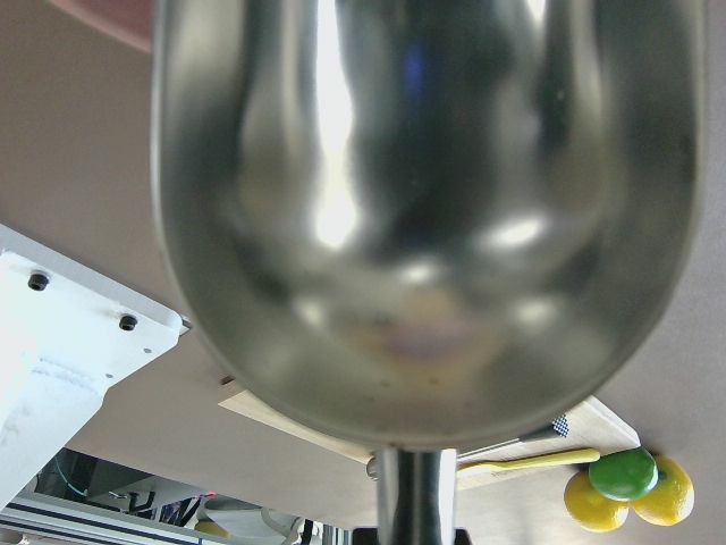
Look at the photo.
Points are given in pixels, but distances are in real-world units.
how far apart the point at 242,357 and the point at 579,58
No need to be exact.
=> 0.13 m
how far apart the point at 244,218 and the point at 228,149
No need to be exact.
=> 0.02 m
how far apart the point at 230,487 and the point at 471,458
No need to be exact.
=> 0.33 m
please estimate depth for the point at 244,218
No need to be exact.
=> 0.14 m
